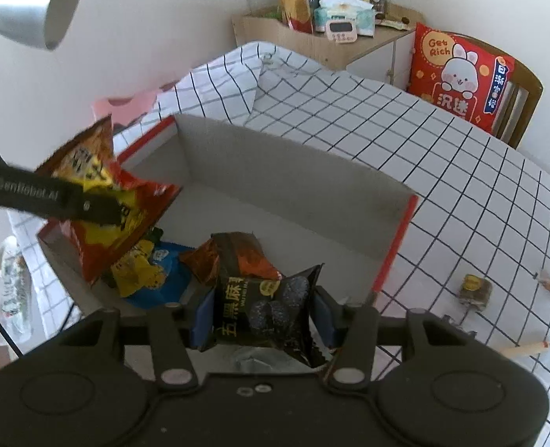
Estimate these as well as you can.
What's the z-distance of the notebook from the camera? No notebook in view, so I can't say.
How far does the spot at pixel 122,211 lie from the point of view of this shot? 18.5 cm
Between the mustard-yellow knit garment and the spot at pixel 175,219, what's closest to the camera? I can't tell, because I don't see any mustard-yellow knit garment.
What's the z-distance of the spot at pixel 326,231 from the camera? 30.4 cm
